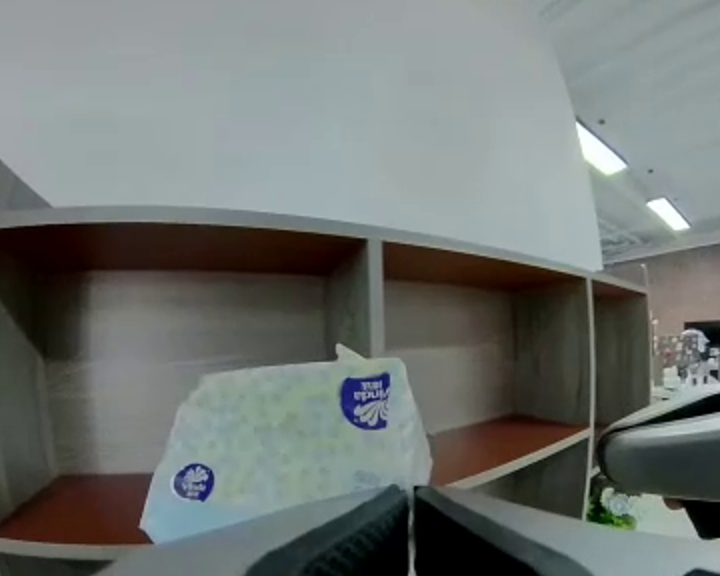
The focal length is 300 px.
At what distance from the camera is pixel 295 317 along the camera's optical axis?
0.326 metres

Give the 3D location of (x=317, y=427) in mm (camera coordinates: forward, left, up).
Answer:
(110, 18, -53)

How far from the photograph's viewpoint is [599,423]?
1.514ft

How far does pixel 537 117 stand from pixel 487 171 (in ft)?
0.905

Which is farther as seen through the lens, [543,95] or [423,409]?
[543,95]

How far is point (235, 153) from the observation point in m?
0.332

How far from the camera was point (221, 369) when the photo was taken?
0.289 metres

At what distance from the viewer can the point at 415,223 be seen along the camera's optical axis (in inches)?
15.61

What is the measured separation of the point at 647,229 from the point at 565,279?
16.834ft

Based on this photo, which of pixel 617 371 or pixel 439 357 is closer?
pixel 439 357

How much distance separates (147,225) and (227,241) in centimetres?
5.6

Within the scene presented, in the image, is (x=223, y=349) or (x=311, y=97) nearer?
(x=223, y=349)

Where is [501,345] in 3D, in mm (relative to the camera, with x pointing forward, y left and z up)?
(414, -210, -82)

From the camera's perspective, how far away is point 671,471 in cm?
6.8

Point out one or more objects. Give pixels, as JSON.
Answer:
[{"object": "pack", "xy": [287, 441]}]

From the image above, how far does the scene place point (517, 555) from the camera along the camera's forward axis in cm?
4.6

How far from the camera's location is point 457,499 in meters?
0.083

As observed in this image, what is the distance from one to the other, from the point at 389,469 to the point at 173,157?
367 mm
